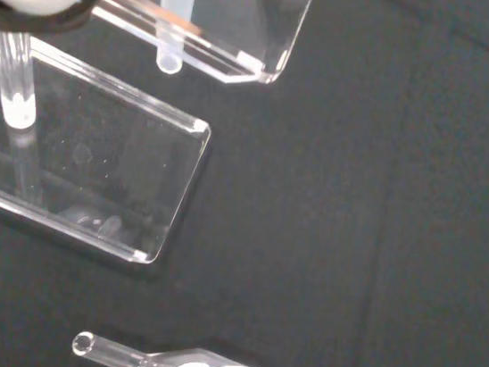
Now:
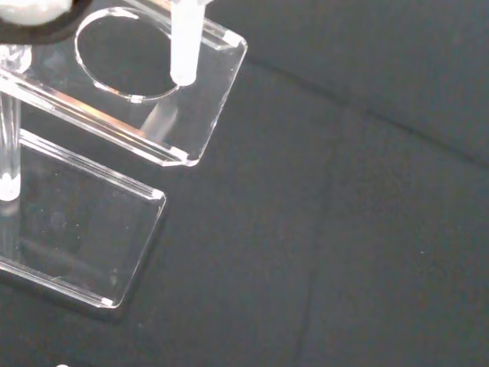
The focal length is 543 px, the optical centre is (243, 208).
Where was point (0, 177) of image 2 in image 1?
[10, 98]
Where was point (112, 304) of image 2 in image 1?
[147, 259]
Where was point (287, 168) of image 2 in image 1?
[355, 97]
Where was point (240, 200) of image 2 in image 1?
[298, 135]
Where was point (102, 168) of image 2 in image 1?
[134, 91]
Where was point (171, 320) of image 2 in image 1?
[216, 278]
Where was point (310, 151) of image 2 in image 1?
[383, 77]
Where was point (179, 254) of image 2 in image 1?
[226, 200]
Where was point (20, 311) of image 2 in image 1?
[38, 263]
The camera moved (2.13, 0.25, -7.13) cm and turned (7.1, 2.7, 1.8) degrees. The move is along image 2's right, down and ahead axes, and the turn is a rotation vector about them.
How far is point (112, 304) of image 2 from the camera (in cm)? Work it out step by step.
Same point in image 1: (147, 259)
Lens distortion: small
Corrected for the turn = (147, 259) rotated by (-7.1, -2.7, -1.8) degrees = (121, 332)
Disparity in y = 332 - 304 = 28 px
Pixels from centre = 332 - 208 = 124 px
Depth = (focal length * move down - pixels from centre * move ahead) / disparity = (543 * 0.25 - 124 * (-7.13)) / 28 = (135.75 - (-884.12)) / 28 = 1019.87 / 28 = 36.4 cm
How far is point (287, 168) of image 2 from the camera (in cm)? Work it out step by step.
Same point in image 1: (355, 97)
Lens distortion: small
Corrected for the turn = (355, 97) rotated by (-7.1, -2.7, -1.8) degrees = (324, 163)
Disparity in x = 324 - 287 = 37 px
Pixels from centre = 324 - 243 = 81 px
Depth = (focal length * move right - pixels from centre * move ahead) / disparity = (543 * 2.13 - 81 * (-7.13)) / 37 = (1156.59 - (-577.53)) / 37 = 1734.12 / 37 = 46.9 cm
